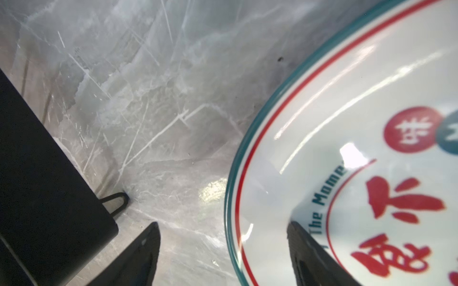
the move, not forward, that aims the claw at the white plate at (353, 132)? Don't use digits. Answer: six centimetres right / six centimetres up
